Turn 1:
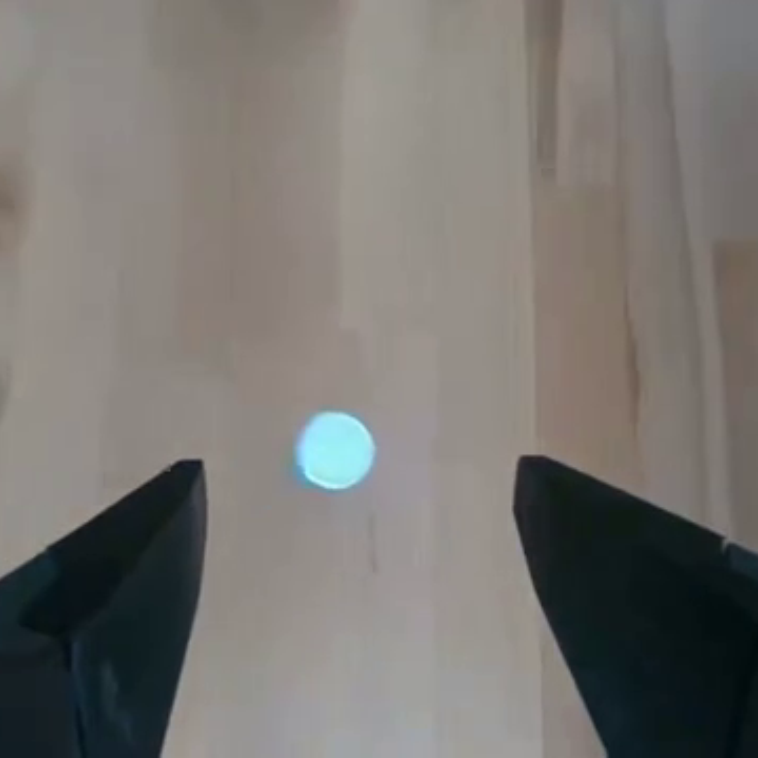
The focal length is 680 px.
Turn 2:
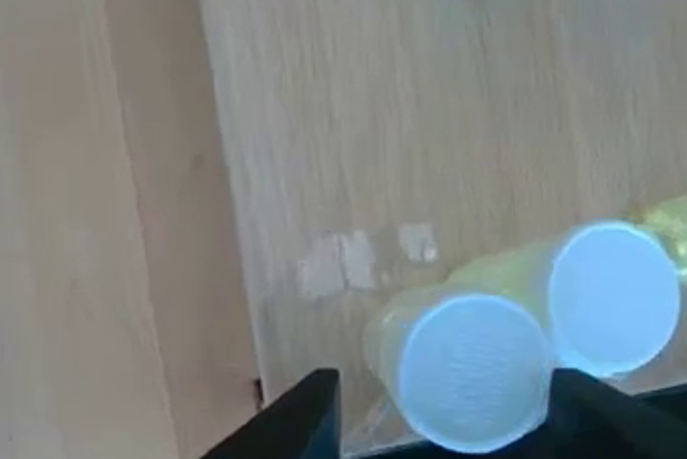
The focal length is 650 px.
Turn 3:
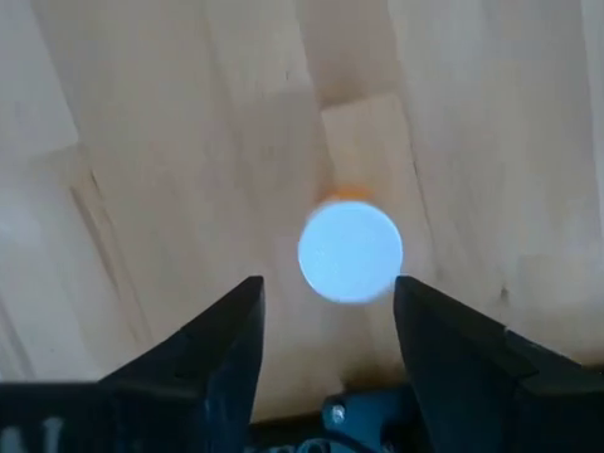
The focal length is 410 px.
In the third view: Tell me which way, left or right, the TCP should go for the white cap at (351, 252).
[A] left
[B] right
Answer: B
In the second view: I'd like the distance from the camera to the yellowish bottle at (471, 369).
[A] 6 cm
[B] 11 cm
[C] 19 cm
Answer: B
